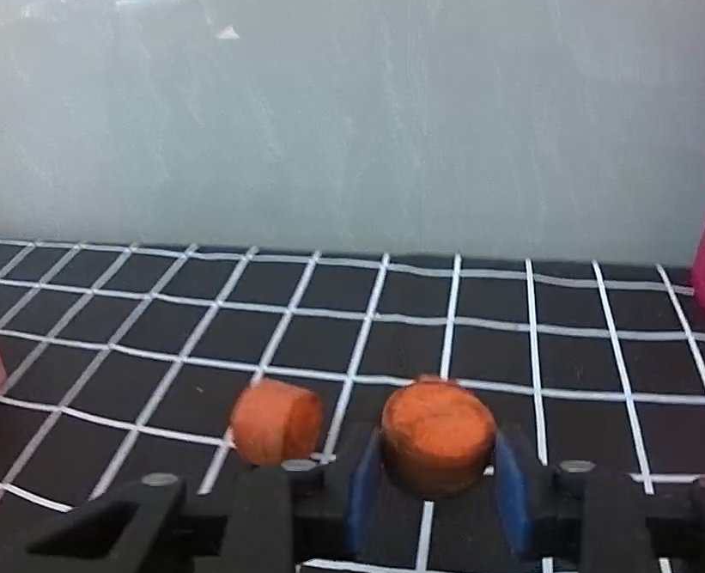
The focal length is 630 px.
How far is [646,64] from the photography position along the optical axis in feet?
1.026

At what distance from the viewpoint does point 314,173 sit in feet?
1.252

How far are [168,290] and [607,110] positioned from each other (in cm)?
26.1

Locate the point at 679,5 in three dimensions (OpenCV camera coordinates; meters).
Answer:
(0.175, -0.156, 0.292)

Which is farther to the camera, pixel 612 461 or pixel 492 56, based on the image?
pixel 492 56

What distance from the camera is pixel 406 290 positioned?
322 mm

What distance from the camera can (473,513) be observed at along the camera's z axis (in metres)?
0.197

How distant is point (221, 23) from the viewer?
1.143 feet

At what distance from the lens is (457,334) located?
28.8cm

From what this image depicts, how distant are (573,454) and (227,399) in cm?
13.7

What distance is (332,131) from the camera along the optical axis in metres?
0.368

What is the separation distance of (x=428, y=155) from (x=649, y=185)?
133mm

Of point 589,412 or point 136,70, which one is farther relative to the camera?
point 136,70

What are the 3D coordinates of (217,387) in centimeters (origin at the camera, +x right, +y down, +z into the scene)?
(-5.7, 4.2, 26.0)

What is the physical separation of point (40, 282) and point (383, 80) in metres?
0.229

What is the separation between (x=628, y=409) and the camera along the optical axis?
23.5cm

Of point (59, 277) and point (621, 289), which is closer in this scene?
point (621, 289)

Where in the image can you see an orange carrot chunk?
(438, 432)
